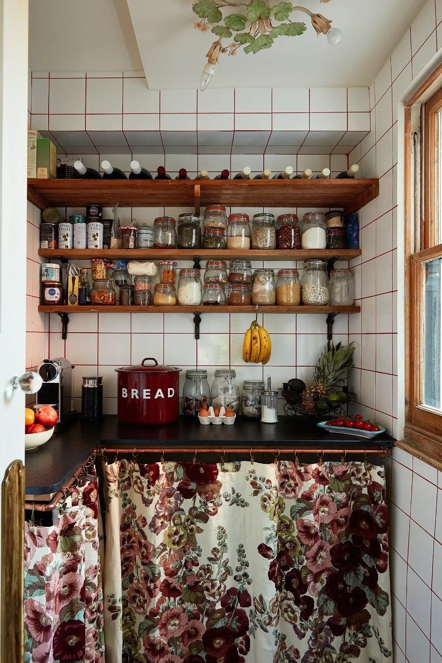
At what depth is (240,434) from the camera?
1837 mm

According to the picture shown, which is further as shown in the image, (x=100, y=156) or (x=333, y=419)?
(x=100, y=156)

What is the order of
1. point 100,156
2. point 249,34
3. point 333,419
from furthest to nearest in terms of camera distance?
1. point 100,156
2. point 333,419
3. point 249,34

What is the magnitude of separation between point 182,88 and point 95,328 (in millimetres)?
1311

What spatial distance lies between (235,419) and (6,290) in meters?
1.45

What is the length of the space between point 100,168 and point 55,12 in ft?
2.45

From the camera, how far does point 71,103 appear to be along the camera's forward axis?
2041mm

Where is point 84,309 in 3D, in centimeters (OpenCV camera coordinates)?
(-70, -11, 211)

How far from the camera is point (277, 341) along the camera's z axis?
2.31 meters

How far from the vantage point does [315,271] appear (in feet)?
7.08

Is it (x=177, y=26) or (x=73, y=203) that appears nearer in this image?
(x=177, y=26)

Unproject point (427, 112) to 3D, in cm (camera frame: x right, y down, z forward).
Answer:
(81, -86, 162)

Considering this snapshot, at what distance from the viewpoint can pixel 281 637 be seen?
1.71 meters

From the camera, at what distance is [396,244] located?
173 cm

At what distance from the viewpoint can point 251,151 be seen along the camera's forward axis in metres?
2.28

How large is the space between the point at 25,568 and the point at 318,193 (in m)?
1.97

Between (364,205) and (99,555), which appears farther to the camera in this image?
(364,205)

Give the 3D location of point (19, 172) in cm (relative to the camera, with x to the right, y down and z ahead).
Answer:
(-45, -36, 92)

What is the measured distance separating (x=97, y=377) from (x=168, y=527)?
33.5 inches

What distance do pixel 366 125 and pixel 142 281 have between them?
1367 millimetres

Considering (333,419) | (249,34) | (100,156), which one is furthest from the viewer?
(100,156)

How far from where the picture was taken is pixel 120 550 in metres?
1.68

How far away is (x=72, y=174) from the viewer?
6.81ft
